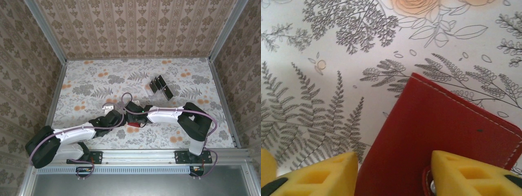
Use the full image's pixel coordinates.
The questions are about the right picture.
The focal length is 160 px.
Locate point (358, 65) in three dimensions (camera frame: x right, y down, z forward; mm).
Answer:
(-26, -24, 119)

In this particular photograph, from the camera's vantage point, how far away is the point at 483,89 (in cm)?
10.2

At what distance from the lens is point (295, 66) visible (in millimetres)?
130

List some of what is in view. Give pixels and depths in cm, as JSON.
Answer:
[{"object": "closed red wallet", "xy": [440, 127], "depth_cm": 8.9}]

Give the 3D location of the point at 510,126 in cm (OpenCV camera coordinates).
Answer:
(6.1, 1.5, 8.2)

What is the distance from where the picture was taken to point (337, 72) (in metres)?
0.12

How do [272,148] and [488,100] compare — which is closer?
[488,100]

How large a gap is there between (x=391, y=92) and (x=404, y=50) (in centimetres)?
3.1

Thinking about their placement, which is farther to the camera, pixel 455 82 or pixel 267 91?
pixel 267 91

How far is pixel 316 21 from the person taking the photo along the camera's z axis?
127 mm

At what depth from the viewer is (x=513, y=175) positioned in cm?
6.3

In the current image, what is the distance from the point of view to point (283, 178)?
0.06 m

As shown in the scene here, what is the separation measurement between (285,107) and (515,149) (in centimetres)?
16.2

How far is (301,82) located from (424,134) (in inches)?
4.14

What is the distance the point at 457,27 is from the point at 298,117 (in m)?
0.14

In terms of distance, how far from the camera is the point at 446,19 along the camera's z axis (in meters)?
0.11

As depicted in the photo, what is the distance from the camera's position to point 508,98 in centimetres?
9.9

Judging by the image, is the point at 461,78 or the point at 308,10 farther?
the point at 308,10
